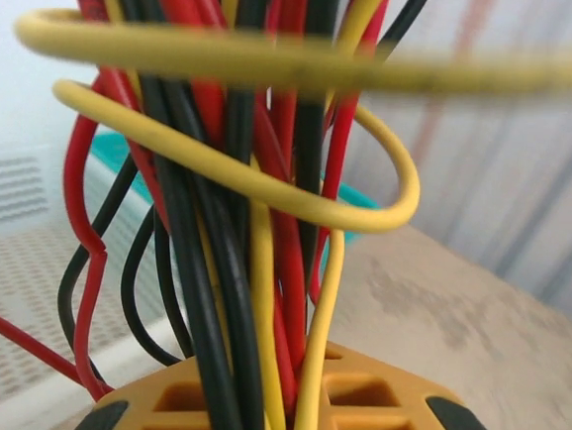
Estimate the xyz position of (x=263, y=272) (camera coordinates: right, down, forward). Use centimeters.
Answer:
(-0.4, 0.9, 6.1)

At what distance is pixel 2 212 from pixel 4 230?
0.89 inches

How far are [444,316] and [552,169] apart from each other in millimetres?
299

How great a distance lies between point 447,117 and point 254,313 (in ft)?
2.365

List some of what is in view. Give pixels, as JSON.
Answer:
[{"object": "cables", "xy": [243, 234]}]

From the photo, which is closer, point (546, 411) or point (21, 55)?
point (546, 411)

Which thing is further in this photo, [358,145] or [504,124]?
[358,145]

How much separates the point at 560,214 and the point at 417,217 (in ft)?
0.771

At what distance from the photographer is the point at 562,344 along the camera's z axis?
0.534 m

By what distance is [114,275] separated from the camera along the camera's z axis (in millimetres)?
441

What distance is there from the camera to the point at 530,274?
26.28 inches

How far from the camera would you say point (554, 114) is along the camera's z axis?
59.0 centimetres

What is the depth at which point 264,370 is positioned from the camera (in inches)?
2.34

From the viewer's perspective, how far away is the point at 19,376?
0.325m

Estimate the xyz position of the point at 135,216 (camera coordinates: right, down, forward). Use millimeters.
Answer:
(-164, 2, 411)

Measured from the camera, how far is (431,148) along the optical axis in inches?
28.56

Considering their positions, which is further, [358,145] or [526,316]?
[358,145]

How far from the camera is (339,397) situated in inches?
2.85
